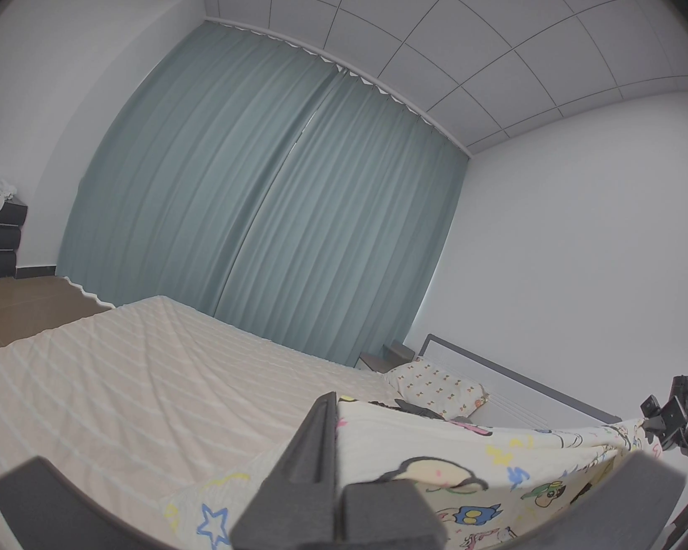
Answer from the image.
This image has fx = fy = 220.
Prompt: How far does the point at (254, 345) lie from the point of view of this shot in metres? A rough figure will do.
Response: 1.1

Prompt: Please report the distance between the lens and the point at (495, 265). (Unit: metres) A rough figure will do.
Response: 1.4

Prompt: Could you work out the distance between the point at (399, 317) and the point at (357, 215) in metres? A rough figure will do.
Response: 1.0

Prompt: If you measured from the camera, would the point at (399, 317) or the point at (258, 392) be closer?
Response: point at (258, 392)

